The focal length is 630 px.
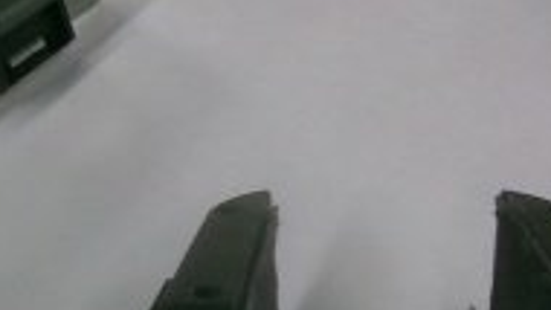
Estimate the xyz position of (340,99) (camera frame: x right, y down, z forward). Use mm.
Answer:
(18, -15, 176)

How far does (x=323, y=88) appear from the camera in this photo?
17.9 cm

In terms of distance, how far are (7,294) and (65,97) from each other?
0.060 metres

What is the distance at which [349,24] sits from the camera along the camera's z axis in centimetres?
20.1

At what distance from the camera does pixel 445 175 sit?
0.522 feet

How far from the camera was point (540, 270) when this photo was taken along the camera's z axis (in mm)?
78

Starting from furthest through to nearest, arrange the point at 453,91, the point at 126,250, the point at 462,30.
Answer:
1. the point at 462,30
2. the point at 453,91
3. the point at 126,250

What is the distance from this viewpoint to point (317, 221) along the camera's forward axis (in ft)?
0.480

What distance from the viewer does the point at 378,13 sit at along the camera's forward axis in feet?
0.678

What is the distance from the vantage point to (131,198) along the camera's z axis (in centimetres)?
14.8

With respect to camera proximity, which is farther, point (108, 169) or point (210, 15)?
point (210, 15)

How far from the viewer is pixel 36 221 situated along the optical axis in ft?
0.465

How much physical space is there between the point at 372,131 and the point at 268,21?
54 mm

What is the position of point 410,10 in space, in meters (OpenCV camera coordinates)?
(0.045, -0.048, 0.209)

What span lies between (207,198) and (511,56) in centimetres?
11.0

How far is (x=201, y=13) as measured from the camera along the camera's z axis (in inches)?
7.86

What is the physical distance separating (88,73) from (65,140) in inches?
1.00

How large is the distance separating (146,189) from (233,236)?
0.068 metres

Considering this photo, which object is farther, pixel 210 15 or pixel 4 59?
pixel 210 15

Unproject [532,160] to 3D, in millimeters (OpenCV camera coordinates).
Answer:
(69, 2, 165)

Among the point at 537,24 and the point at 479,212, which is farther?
the point at 537,24

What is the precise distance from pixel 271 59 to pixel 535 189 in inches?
3.25

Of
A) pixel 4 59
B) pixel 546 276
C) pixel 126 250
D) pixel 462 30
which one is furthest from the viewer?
pixel 462 30
